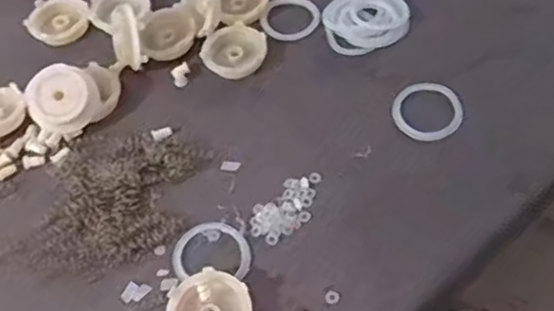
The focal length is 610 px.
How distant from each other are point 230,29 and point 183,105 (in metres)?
0.09

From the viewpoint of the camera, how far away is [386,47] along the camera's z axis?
0.56 m

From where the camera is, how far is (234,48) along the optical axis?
573 mm

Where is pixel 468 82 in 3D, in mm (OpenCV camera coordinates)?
(172, -66, 540)

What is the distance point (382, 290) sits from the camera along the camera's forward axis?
435 mm

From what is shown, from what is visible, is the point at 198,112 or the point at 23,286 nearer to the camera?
the point at 23,286

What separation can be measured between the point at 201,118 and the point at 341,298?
0.663 feet

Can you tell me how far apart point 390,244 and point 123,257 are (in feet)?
0.67

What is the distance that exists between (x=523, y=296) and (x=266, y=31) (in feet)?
3.29

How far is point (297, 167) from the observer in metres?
0.50

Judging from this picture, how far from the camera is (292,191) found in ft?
1.60

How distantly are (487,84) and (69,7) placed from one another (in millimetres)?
412

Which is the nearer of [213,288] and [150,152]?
[213,288]

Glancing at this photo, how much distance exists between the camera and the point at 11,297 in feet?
1.50

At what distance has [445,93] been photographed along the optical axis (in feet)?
1.71

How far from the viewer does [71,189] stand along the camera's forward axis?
50.0 centimetres

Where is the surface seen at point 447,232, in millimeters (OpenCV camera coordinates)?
(130, 59, 459)

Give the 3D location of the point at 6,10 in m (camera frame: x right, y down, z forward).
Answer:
(-0.276, -0.148, 0.634)

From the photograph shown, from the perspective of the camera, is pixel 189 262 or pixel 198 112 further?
pixel 198 112

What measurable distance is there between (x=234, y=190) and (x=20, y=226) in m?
0.17

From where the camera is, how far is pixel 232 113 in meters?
0.53
